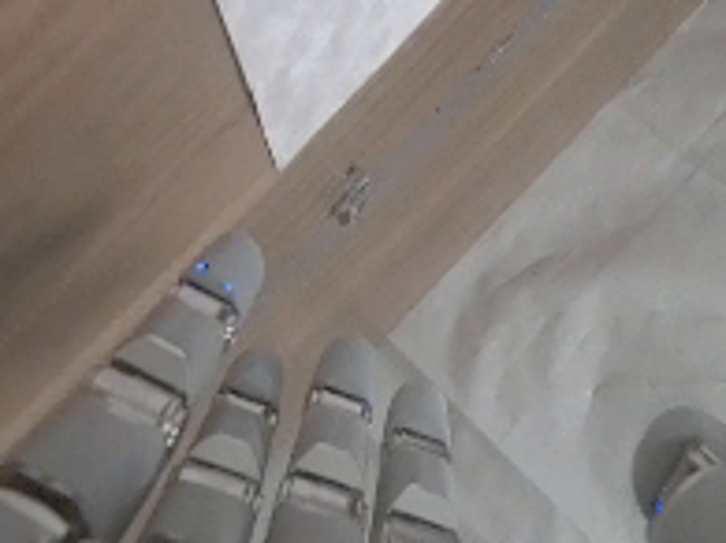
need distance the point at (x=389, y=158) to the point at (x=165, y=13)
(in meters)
My estimate is 0.168 meters.
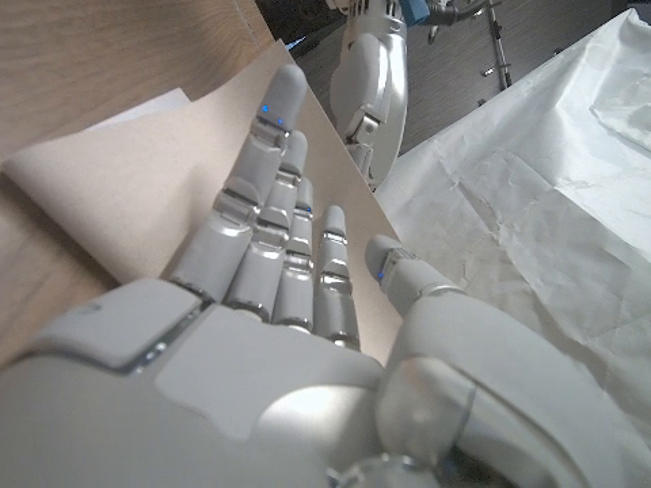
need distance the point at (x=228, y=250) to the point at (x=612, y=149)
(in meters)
My estimate is 0.782 meters.
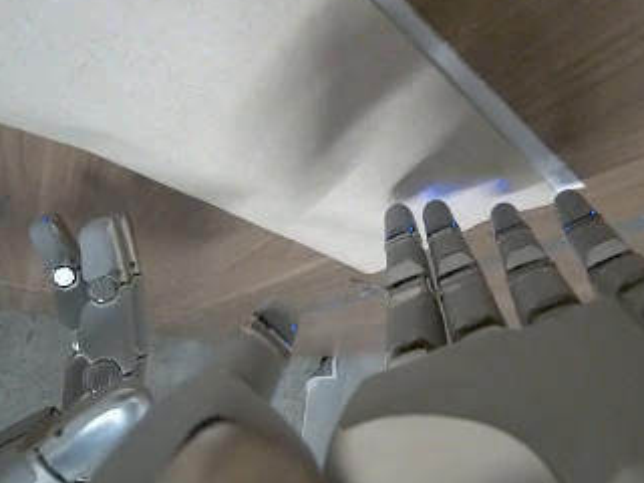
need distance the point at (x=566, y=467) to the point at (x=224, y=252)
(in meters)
My estimate is 0.330 meters.
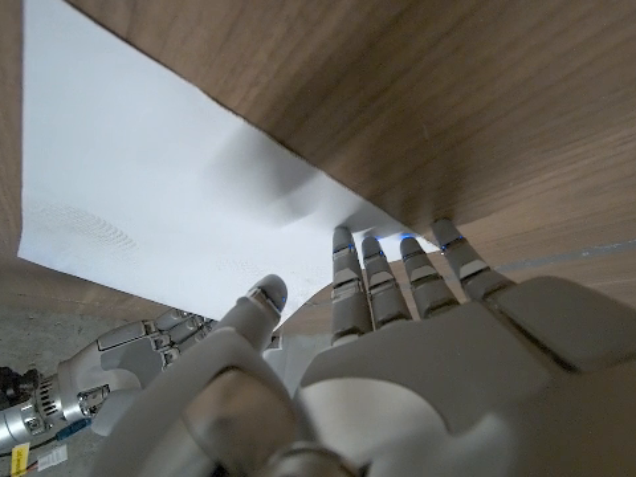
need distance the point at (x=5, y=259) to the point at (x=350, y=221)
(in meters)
My estimate is 0.389 meters.
